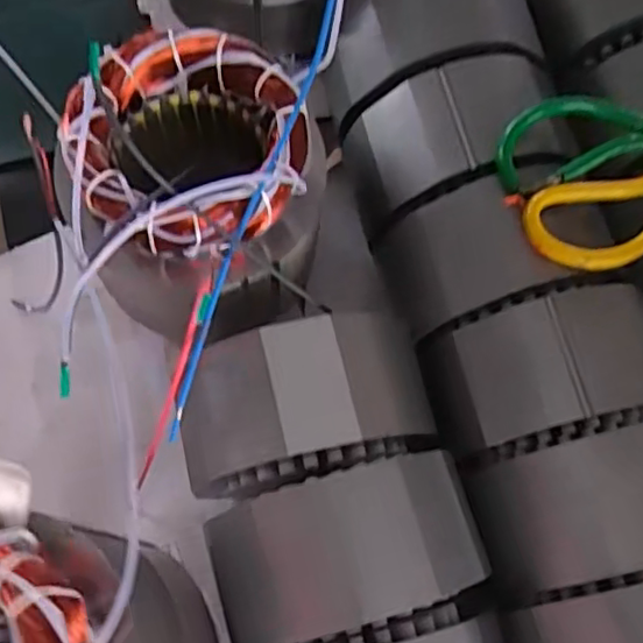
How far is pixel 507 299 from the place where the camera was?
1.358ft

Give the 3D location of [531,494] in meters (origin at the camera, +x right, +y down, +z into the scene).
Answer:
(0.114, 0.094, 0.388)

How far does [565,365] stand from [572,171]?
0.114m

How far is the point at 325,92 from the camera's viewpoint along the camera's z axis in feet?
1.891

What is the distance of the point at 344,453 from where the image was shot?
38.7 centimetres

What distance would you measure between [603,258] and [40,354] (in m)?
0.388

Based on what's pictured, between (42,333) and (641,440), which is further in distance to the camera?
(42,333)

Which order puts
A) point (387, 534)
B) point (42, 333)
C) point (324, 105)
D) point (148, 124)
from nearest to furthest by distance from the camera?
point (387, 534) → point (148, 124) → point (42, 333) → point (324, 105)

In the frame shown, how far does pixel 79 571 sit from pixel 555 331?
10.87 inches

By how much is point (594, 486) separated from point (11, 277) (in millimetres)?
433

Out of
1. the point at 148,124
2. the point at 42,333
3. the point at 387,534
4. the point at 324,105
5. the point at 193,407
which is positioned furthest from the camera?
the point at 324,105

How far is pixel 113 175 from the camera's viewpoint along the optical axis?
37.6 cm

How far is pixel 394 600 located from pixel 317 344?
0.135 m

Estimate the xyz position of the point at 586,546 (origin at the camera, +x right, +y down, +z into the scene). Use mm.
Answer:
(139, 118, 372)

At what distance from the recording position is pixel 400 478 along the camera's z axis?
0.365 meters

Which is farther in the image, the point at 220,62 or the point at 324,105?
the point at 324,105

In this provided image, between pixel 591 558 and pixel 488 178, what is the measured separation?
21.9 cm

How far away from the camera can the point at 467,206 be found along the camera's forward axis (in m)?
0.435

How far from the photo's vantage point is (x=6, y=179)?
1.899 ft

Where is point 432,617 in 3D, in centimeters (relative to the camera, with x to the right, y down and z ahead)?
(5.4, 14.3, 34.2)

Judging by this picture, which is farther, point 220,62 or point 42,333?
point 42,333

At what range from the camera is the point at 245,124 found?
441 mm

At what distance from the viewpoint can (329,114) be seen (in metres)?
0.592
